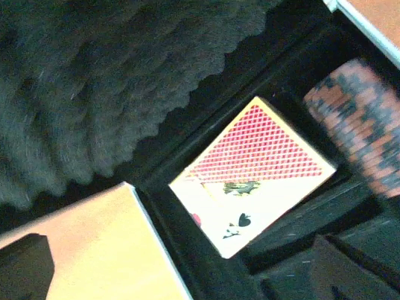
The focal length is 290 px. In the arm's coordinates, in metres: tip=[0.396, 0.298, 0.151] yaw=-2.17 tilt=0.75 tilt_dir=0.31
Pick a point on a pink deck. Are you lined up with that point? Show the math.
Pink deck: pixel (258, 177)
Where the gripper would land, going straight down: (280, 201)
Offset right in the image ≈ -0.013 m
Offset up in the image ≈ 0.014 m
Image right, in the arm's axes = (cos(yaw), sin(yaw)) = (cos(-2.17), sin(-2.17)) = (-0.564, -0.826)
Image up, in the arm's axes = (-sin(yaw), cos(yaw)) = (0.826, -0.564)
Move = offset right · image right + offset up · image up = -0.013 · (-0.564, -0.826) + 0.014 · (0.826, -0.564) = (0.019, 0.003) m
Goal = tip + move = (0.396, 0.298) + (0.019, 0.003) = (0.415, 0.301) m
Distance to move = √(0.019² + 0.003²) = 0.019 m
Lined up (within 0.02 m)? 0.019 < 0.02, so yes
